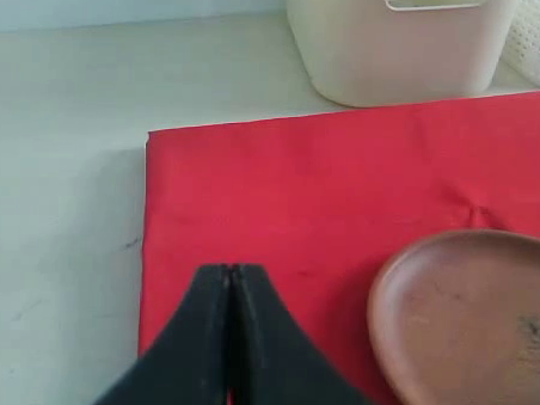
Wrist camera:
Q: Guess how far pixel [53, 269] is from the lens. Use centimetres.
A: I'd say 34.2 cm.
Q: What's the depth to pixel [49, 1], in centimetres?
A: 59.2 cm or so.
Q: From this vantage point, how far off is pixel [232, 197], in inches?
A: Pixel [232, 197] sits about 14.7 in away.
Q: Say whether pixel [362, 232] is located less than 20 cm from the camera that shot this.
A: No.
